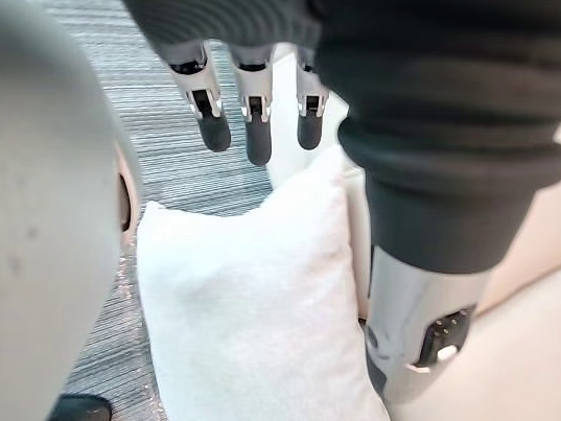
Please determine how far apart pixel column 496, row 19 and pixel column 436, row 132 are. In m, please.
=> 0.015 meters
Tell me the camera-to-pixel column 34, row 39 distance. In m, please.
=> 0.108 meters
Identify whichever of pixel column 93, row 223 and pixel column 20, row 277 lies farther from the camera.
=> Pixel column 93, row 223
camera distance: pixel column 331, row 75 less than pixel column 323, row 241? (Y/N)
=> Y
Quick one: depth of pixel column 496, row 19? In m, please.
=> 0.040 meters
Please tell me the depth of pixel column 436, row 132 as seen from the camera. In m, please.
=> 0.049 meters
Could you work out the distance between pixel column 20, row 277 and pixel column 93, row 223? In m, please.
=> 0.032 meters
